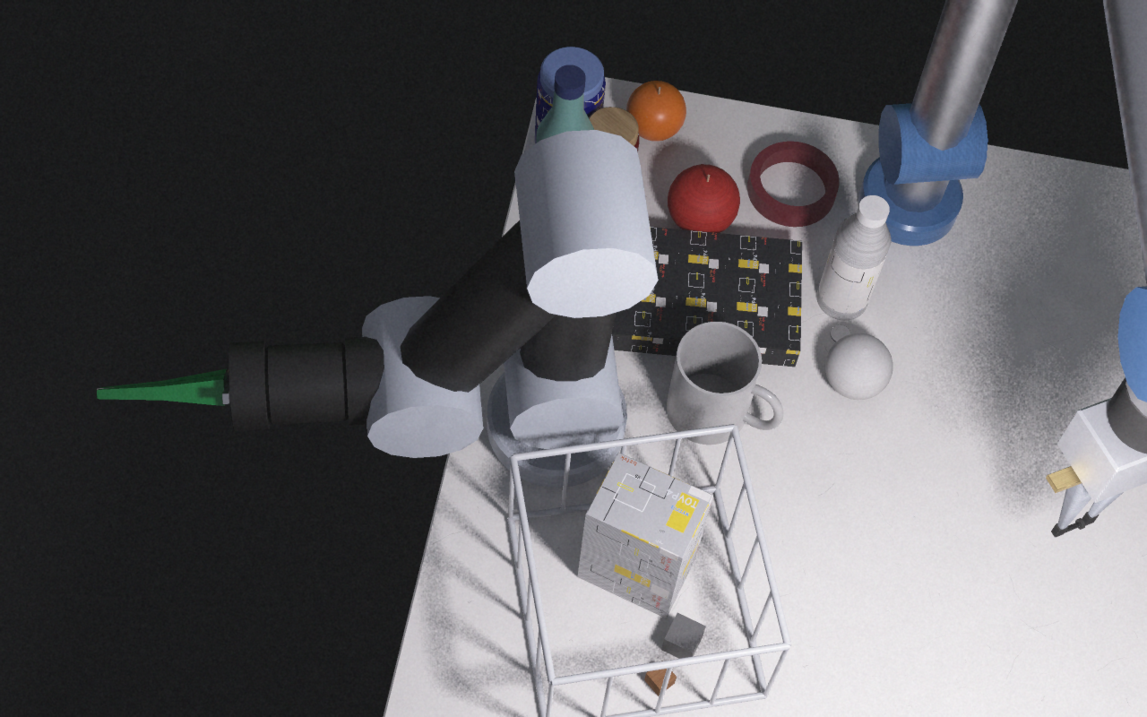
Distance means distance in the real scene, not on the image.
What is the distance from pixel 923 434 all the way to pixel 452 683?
54.4 centimetres

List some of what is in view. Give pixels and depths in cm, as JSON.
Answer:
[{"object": "coin", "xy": [839, 332], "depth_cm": 178.8}, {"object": "bottle", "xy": [855, 261], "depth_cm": 170.0}]

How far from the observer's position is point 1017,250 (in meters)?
1.853

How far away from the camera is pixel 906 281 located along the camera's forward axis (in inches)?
71.89

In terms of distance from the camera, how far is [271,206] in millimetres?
2749

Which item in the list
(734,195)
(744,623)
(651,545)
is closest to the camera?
(651,545)

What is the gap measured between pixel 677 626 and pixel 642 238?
41.8 cm

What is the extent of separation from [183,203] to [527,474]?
1.275m

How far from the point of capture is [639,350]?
176.4 centimetres

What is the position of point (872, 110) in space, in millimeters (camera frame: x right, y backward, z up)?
(511, -2903, 424)

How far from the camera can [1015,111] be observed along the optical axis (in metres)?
2.917

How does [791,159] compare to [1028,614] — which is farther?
[791,159]

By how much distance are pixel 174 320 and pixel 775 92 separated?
108.0 cm

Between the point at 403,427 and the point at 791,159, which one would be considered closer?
the point at 403,427

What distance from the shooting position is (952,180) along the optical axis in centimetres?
185.2

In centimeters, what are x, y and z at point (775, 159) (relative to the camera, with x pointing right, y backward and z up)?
(22.4, -188.6, 22.0)

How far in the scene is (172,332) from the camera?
262.5 centimetres

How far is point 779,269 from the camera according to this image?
5.856ft
